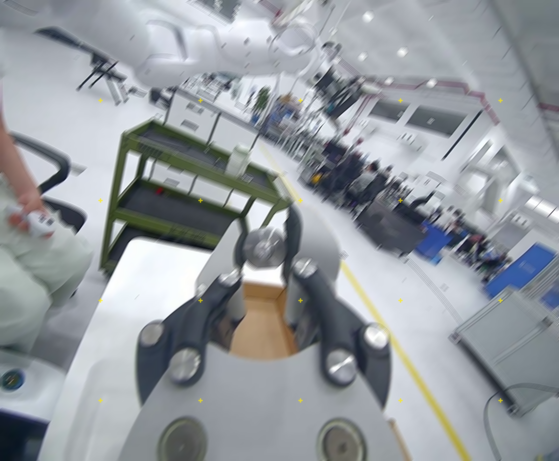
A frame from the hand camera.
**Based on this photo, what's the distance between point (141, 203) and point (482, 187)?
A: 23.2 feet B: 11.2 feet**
A

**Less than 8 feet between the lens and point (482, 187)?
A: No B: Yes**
A

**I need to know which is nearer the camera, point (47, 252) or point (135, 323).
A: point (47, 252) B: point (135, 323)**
B

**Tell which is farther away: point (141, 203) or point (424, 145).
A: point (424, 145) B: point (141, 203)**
A

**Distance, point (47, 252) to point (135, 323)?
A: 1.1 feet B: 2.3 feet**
A

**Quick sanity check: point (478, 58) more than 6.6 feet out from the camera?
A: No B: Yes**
B

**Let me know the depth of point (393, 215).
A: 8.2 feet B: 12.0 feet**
B

